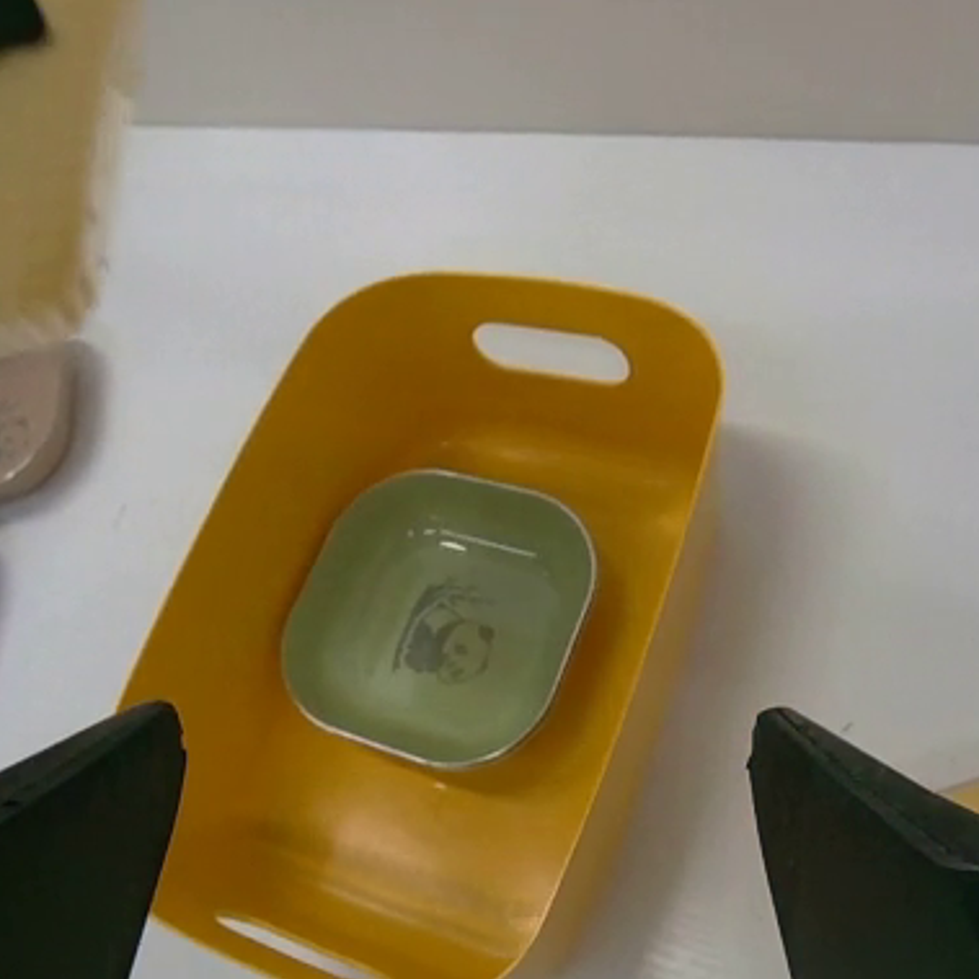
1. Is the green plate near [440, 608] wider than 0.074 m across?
Yes.
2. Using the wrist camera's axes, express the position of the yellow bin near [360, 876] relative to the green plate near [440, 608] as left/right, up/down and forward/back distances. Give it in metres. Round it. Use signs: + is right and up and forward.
[-0.04, -0.13, -0.03]
